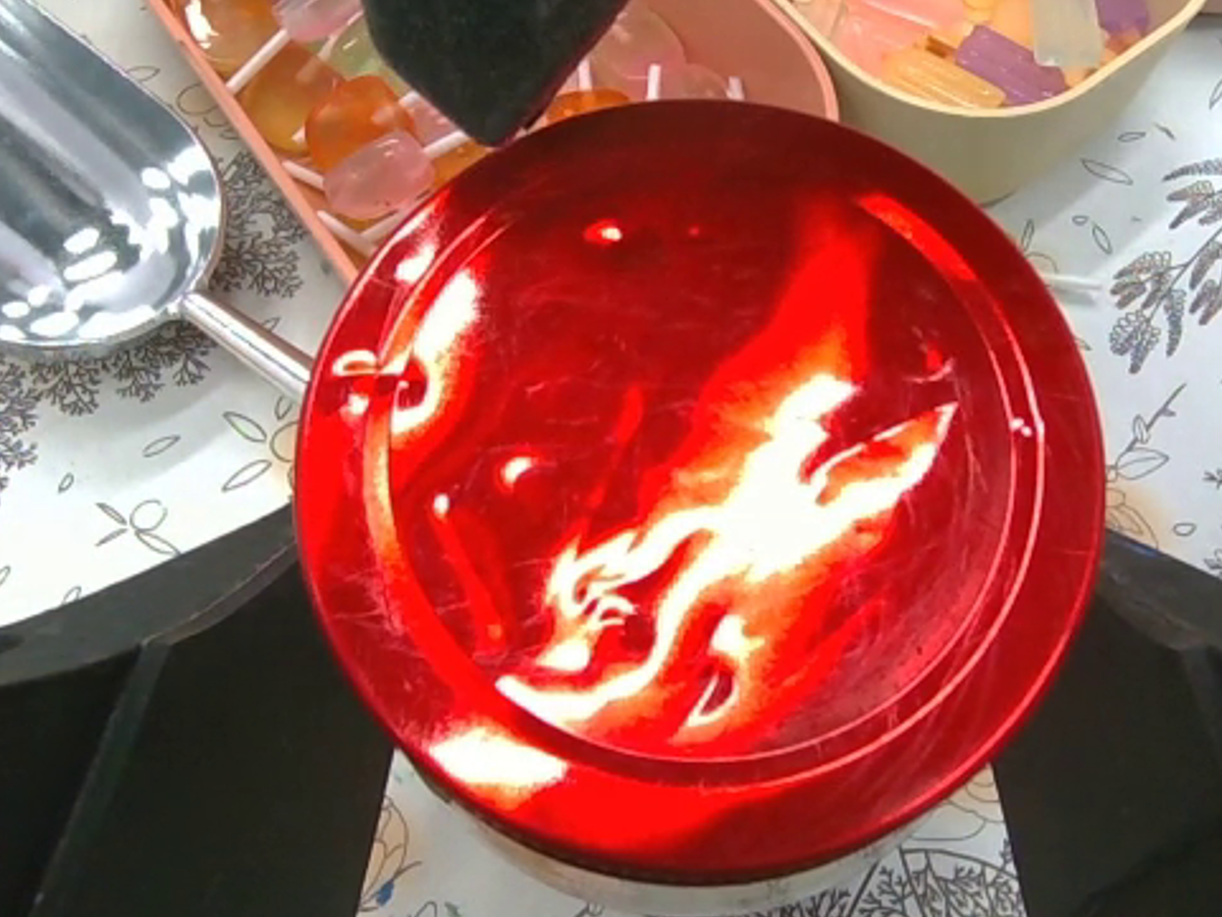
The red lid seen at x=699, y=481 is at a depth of 8 centimetres.
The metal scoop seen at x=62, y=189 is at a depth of 21 centimetres.
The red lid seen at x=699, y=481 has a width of 6 centimetres.
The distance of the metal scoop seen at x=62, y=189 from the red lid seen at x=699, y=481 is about 19 centimetres.
